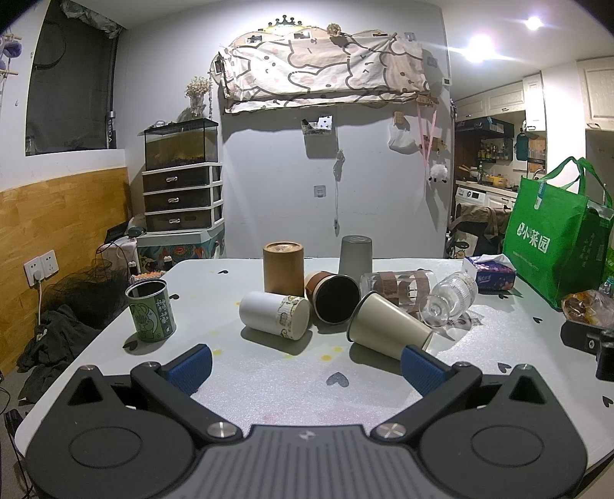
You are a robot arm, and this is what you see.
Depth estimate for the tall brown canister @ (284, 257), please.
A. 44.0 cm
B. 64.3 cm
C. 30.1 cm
A. 44.0 cm
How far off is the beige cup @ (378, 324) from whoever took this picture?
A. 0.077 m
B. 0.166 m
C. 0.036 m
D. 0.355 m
D. 0.355 m
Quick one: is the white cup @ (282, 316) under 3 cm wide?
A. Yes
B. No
B. No
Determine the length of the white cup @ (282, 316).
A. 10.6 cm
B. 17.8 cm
A. 10.6 cm
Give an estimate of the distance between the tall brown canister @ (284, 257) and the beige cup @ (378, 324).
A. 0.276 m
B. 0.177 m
B. 0.177 m
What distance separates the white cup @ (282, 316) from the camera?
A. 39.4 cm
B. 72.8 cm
A. 39.4 cm
